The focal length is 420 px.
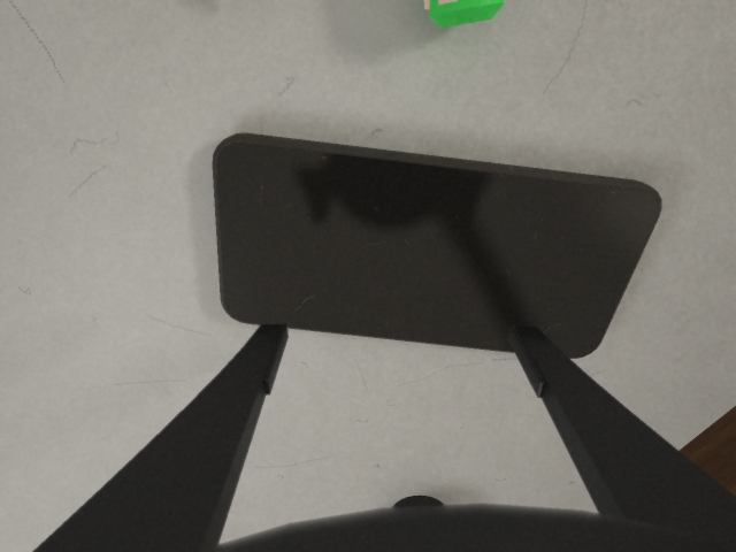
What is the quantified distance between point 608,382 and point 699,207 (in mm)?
83

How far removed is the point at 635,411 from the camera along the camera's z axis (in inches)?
7.81

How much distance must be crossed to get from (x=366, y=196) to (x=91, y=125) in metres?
0.097

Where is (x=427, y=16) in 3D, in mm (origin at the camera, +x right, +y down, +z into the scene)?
(18, -78, 127)

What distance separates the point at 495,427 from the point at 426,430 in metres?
0.033

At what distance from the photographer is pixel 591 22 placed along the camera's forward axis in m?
0.126

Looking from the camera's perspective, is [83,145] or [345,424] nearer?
[83,145]

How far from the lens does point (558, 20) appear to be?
0.126m

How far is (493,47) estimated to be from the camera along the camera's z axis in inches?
5.13

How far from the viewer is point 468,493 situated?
0.230m

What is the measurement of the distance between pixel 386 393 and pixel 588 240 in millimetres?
108

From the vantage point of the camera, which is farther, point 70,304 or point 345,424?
point 345,424

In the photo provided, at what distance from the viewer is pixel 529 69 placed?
0.133m

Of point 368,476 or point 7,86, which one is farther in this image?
point 368,476

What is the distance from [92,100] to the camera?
14.1 cm

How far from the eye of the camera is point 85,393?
0.667 ft

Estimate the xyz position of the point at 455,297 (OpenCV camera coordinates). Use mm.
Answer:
(34, 8, 163)
